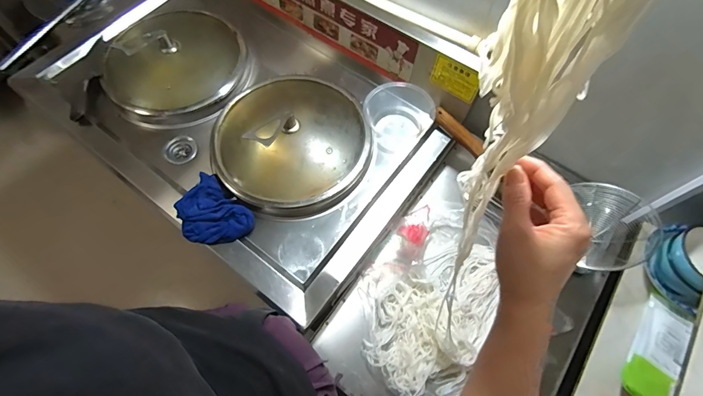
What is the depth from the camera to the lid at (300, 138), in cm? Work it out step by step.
Opposite edges: (210, 146), (372, 146)
Physical size parallel to the image plane ≈ 33.0 cm
Size in the image = 372 - 210 = 162 px
Focal length ≈ 360 px
Distance = focal length × physical size / size in the image = 360 × 33.0 / 162 = 73.3 cm
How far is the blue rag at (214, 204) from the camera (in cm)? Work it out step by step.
Opposite edges: (199, 173), (254, 227)
Physical size parallel to the image plane ≈ 14.9 cm
Size in the image = √((254 - 199)² + (227 - 173)²) = 77 px
Distance = focal length × physical size / size in the image = 360 × 14.9 / 77 = 69.7 cm
